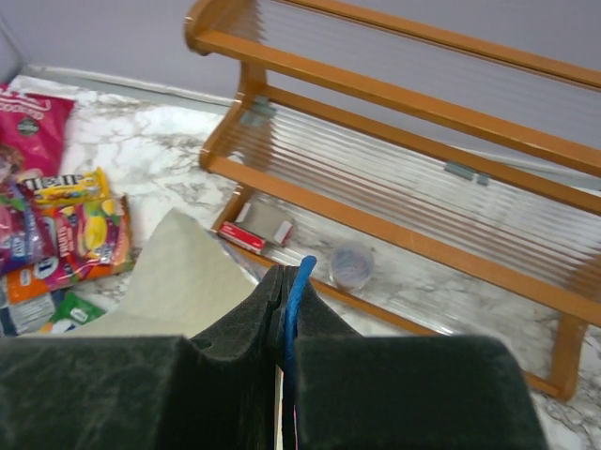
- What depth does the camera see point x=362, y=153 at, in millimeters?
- 454 mm.
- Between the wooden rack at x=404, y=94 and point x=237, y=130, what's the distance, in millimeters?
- 223 mm.
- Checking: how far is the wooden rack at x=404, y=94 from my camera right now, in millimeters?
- 287 mm.
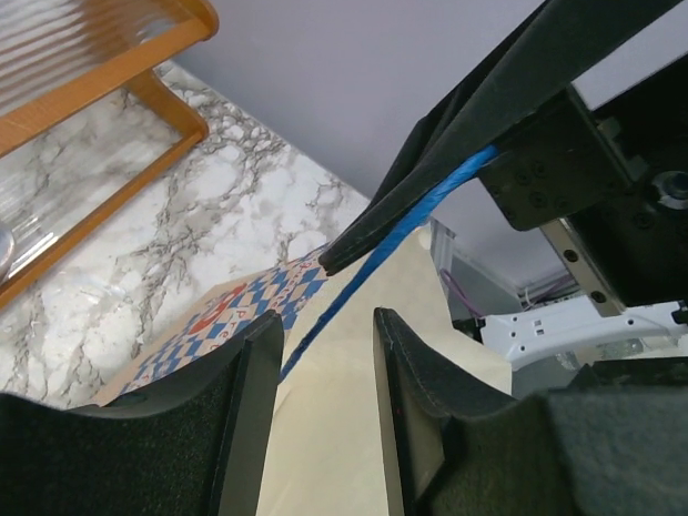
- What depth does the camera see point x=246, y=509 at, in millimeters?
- 95 mm.
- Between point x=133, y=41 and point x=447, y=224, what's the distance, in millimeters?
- 568 mm.
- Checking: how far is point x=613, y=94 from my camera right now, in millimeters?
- 545 mm.
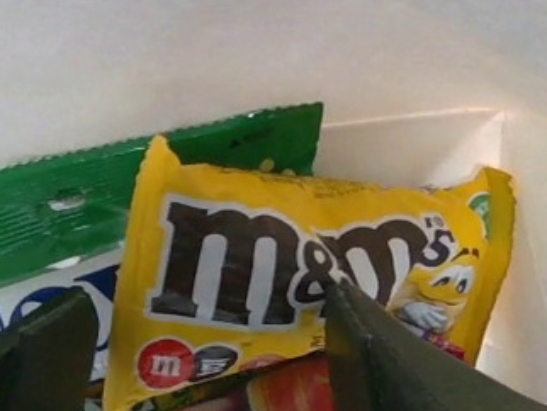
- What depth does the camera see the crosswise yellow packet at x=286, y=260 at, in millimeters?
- 150 mm.
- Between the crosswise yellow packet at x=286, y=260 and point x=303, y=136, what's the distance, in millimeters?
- 37 mm.
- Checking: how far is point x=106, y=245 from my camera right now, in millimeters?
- 159 mm.
